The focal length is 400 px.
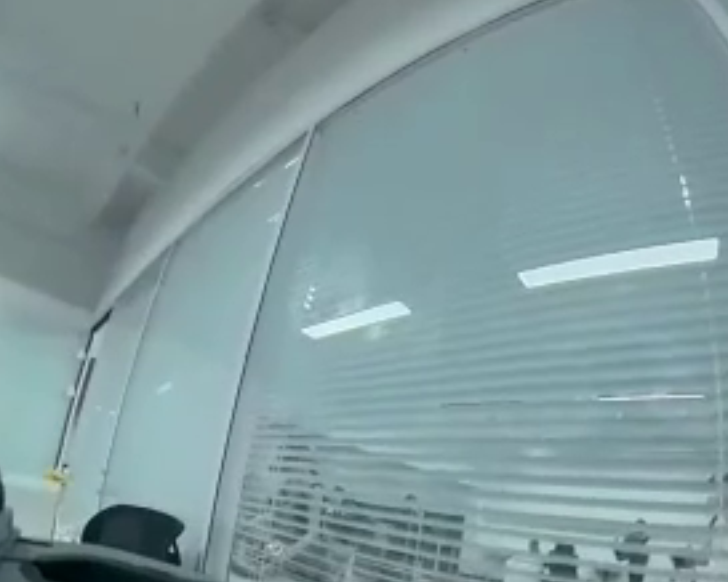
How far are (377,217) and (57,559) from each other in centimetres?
82.3

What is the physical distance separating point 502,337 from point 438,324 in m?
0.12

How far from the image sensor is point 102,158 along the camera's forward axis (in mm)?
3061

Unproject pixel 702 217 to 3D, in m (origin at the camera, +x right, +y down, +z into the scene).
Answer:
(0.406, -0.119, 0.428)

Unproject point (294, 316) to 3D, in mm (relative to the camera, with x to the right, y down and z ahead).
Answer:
(-156, 54, 917)

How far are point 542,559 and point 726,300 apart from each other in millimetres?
358

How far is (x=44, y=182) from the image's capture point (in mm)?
3240

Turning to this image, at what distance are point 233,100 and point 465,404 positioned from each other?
2817 millimetres

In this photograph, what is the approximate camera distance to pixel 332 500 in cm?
59.6

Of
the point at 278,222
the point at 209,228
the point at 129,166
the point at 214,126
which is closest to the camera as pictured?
the point at 278,222

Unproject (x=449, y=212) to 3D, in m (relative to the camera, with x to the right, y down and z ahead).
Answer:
(0.149, -0.143, 0.738)

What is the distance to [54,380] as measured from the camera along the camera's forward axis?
311.7cm

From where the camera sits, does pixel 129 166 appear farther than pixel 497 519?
Yes

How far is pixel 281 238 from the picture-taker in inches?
45.32

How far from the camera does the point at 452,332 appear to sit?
0.60 metres

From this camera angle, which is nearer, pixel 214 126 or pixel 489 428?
pixel 489 428

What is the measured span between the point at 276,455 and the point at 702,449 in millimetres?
706

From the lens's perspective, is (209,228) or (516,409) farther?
(209,228)

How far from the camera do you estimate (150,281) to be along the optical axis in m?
2.17

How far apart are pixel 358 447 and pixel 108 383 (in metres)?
2.01

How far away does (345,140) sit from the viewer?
1.18 meters

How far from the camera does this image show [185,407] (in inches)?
43.74

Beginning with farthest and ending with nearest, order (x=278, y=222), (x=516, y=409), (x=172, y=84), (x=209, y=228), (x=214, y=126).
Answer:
(x=214, y=126), (x=172, y=84), (x=209, y=228), (x=278, y=222), (x=516, y=409)
